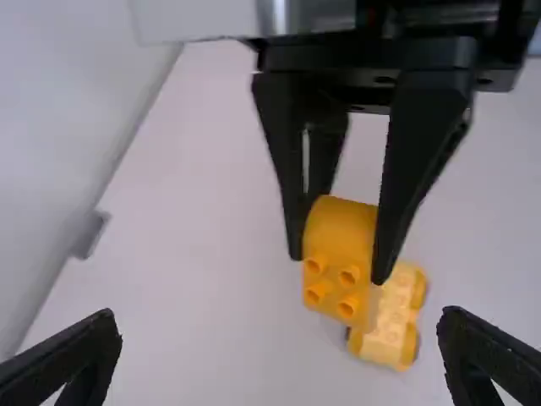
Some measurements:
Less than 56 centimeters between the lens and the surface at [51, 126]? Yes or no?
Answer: yes
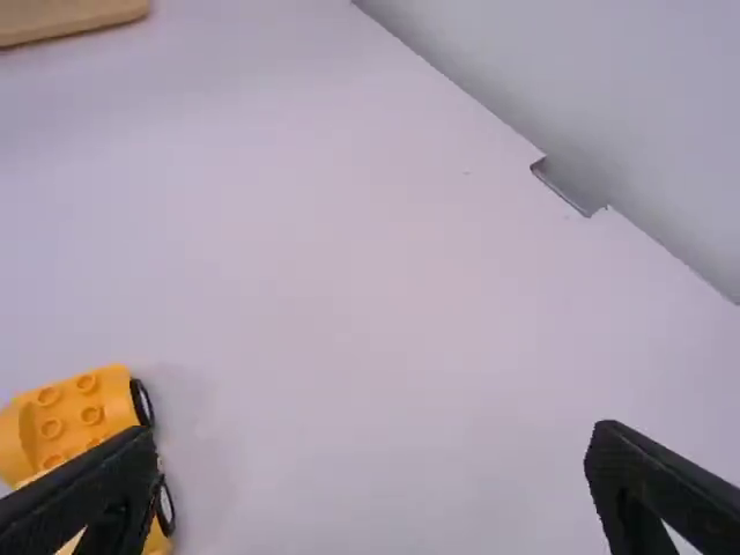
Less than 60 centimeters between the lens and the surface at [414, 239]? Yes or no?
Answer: yes
